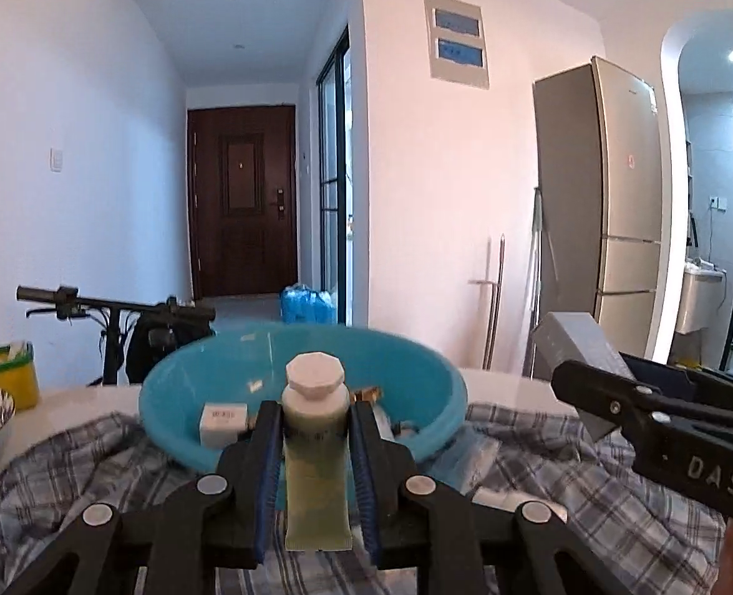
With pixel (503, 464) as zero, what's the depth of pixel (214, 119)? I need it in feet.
Roughly 11.0 ft farther from the camera.
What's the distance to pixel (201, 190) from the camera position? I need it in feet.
The camera is 12.6 ft from pixel (201, 190).
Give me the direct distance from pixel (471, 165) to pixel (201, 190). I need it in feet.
Around 10.5 ft, point to point.
